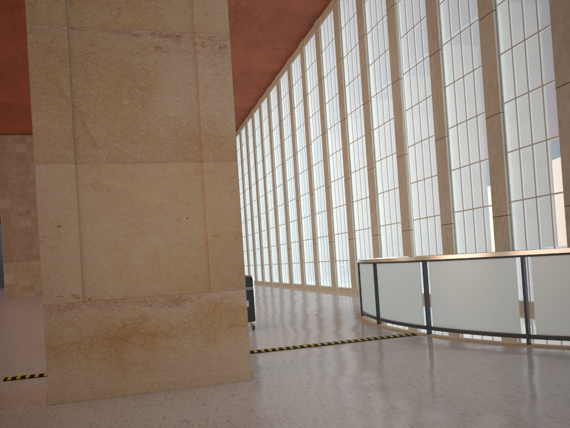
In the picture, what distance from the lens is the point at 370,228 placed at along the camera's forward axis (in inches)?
1138

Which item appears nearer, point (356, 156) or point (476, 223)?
point (476, 223)

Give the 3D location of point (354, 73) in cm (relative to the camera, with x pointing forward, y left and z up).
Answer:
(3047, -387, 781)

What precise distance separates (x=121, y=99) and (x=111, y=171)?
113cm

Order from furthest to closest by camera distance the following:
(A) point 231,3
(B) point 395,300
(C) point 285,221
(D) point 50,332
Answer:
(C) point 285,221 → (A) point 231,3 → (B) point 395,300 → (D) point 50,332

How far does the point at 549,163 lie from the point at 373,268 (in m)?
6.90

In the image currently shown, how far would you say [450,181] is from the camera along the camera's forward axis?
70.7 ft

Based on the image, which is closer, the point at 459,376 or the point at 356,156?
the point at 459,376

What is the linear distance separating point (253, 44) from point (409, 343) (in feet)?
104

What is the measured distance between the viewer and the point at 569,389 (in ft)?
21.8

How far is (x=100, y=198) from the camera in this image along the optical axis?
8091 millimetres

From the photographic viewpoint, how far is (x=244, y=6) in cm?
3310

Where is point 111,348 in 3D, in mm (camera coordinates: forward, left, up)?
(7873, 2600, -2008)

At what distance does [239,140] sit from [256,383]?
54324 mm

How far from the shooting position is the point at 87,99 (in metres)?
8.20

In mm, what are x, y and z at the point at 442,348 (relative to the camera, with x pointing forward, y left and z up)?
(10062, -3010, -2569)

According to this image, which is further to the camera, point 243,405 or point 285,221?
point 285,221

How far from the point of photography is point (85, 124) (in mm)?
8148

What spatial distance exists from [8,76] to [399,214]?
32648mm

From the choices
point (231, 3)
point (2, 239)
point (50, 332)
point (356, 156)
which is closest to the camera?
point (50, 332)

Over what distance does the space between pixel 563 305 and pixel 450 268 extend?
2.35 m

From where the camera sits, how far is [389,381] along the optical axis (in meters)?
7.70

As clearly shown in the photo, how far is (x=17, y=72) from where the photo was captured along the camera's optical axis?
40.9 meters
